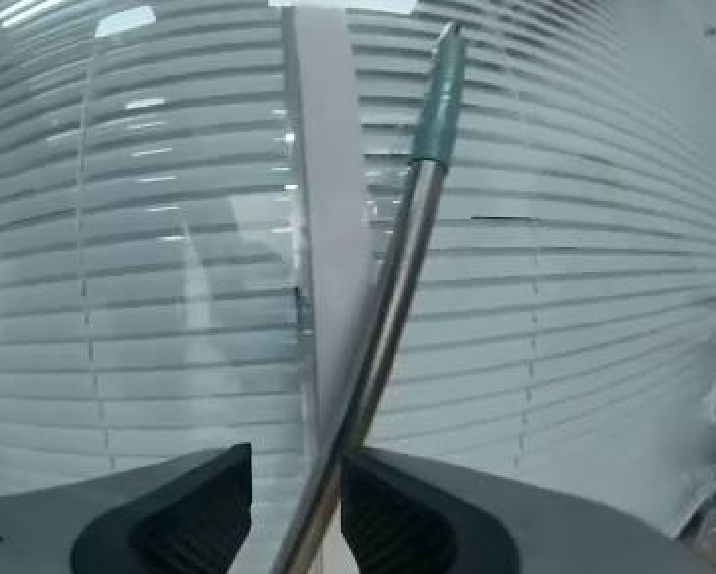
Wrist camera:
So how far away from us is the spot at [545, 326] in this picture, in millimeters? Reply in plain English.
The estimated depth of the spot at [545, 326] from the camera is 237 millimeters.
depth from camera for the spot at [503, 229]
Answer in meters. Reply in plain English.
The spot at [503, 229] is at a depth of 0.222 meters.
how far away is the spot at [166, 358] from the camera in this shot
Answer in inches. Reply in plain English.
Relative to the camera, the spot at [166, 358] sits at a depth of 6.3 inches.
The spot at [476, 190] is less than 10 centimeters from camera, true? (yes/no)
No.
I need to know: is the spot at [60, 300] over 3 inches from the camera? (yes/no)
Yes.
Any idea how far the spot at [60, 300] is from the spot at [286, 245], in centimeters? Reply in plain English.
The vector from the spot at [60, 300] to the spot at [286, 245] has a length of 16.4 centimeters.
